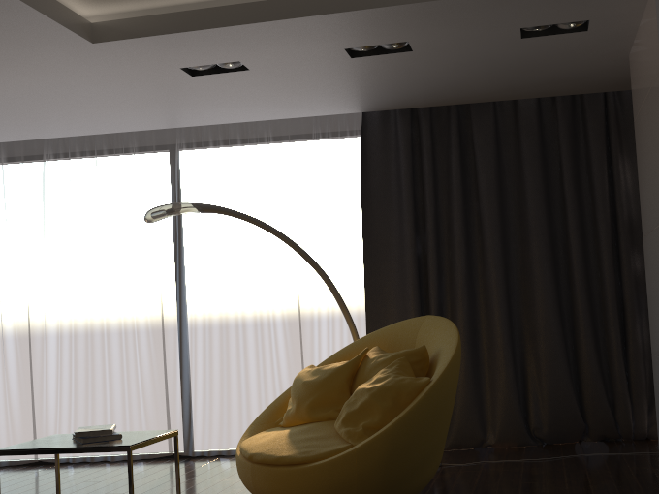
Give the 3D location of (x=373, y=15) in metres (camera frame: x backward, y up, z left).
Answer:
(-4.25, 1.15, -0.22)

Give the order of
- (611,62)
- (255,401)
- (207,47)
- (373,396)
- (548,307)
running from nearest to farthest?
1. (373,396)
2. (207,47)
3. (611,62)
4. (548,307)
5. (255,401)

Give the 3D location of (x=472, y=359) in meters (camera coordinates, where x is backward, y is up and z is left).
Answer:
(-6.13, -0.82, -1.04)

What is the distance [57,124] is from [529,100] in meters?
3.36

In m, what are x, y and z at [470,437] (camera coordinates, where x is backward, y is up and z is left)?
(-6.15, -1.40, -1.03)

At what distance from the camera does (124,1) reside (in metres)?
4.46

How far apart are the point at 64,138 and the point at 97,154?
317 mm

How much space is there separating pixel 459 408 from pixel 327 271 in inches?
58.6

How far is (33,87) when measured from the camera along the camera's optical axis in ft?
17.2

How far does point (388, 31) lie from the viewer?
4.50 meters

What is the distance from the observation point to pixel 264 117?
20.5 ft

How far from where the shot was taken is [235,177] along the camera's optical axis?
6.79 meters

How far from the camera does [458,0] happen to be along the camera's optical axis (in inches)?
161

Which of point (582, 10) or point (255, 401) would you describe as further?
point (255, 401)

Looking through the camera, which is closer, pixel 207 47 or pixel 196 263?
pixel 207 47

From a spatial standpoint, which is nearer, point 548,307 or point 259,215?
point 548,307

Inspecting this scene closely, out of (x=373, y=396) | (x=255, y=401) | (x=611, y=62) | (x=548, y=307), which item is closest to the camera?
(x=373, y=396)

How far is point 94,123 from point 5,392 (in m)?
2.40

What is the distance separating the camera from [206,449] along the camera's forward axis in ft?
21.9

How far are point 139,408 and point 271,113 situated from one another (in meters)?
2.58

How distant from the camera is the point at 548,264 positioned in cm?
603

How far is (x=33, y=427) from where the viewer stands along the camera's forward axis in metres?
6.91

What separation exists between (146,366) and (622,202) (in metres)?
3.84
